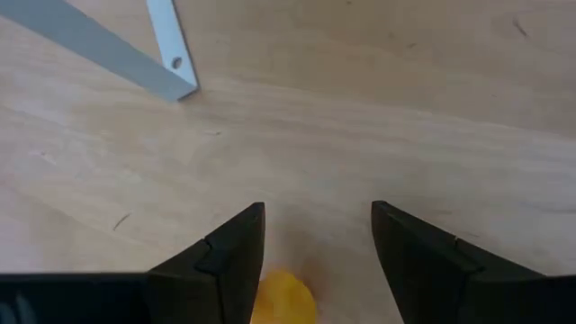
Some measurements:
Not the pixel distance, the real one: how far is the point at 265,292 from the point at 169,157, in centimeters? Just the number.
8.3
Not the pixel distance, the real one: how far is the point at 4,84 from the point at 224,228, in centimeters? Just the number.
22.6
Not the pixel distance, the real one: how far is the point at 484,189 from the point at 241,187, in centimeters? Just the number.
9.4
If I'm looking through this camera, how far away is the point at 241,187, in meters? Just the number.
0.130
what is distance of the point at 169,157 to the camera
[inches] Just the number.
5.7
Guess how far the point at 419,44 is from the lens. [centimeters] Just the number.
11.3
